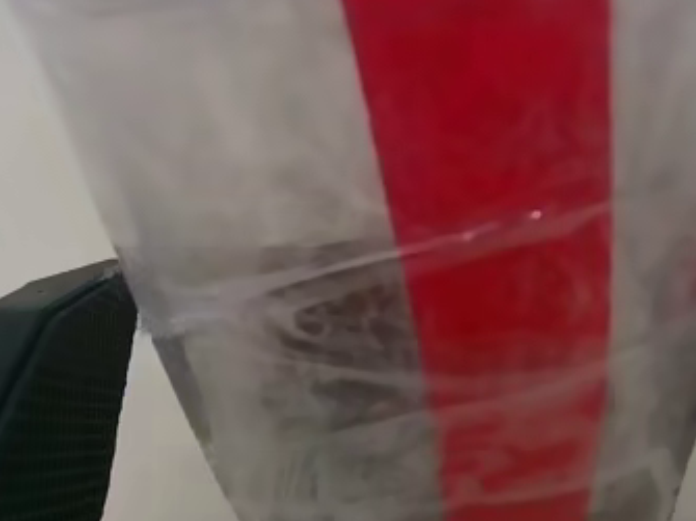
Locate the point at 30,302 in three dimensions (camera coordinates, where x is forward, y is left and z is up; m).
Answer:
(0.077, 0.030, -0.004)

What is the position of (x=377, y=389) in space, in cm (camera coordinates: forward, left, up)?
(6.4, -0.2, -1.0)

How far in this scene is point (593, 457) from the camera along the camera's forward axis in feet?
0.24

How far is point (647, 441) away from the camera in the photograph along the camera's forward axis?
0.08 m

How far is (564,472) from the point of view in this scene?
7.0cm

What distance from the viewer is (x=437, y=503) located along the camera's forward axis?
0.221ft

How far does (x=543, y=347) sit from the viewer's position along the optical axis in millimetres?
65

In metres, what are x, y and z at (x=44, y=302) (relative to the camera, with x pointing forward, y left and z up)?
(0.077, 0.029, -0.004)

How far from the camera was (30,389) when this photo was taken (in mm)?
68

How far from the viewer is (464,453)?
0.07 metres

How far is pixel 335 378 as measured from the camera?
0.06 metres

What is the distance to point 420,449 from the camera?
6.6 cm
